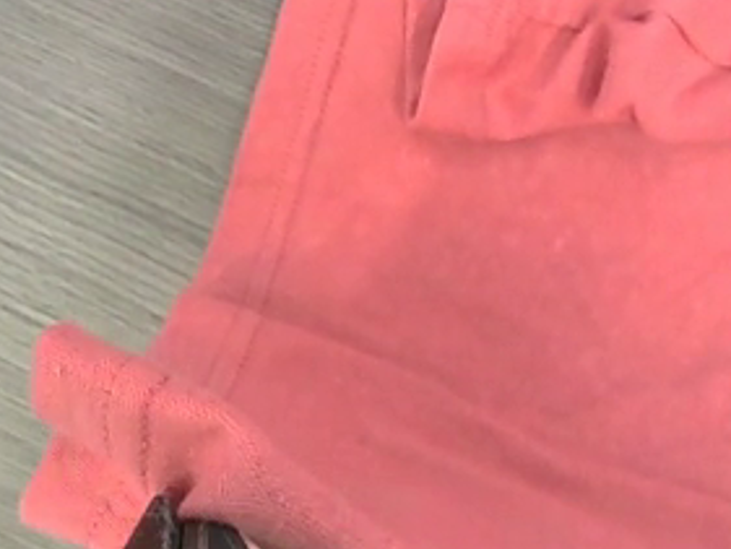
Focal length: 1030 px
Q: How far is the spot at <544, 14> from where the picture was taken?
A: Around 28.0 centimeters.
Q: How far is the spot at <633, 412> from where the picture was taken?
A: Around 29.0 centimeters.
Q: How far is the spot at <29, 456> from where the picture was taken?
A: Around 30.4 centimeters.
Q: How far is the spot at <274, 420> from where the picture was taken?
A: Around 28.5 centimeters.
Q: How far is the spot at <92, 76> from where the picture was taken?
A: Around 29.1 centimeters.
